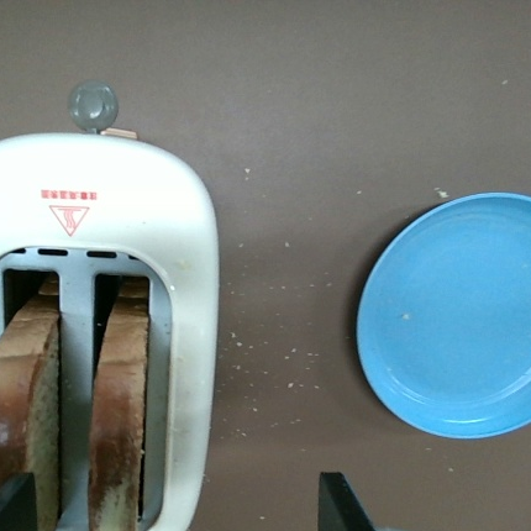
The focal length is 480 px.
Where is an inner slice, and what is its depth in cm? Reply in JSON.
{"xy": [116, 420], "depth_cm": 16.7}
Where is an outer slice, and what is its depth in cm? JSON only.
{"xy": [14, 401], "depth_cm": 16.9}
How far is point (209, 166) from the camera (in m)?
0.363
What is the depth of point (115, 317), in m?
0.214
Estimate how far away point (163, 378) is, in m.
0.230
